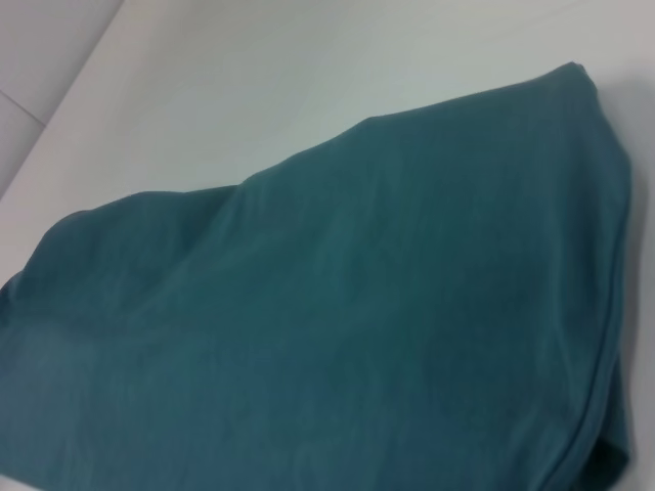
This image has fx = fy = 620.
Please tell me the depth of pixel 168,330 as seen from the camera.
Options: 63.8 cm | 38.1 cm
38.1 cm
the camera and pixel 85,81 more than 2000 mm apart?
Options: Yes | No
No
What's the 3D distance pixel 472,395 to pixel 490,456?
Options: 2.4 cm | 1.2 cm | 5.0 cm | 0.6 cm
2.4 cm
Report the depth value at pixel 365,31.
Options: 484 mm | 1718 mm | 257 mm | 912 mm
484 mm
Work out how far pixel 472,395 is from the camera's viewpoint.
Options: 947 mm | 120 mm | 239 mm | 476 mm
239 mm
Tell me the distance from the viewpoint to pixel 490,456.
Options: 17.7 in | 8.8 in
8.8 in
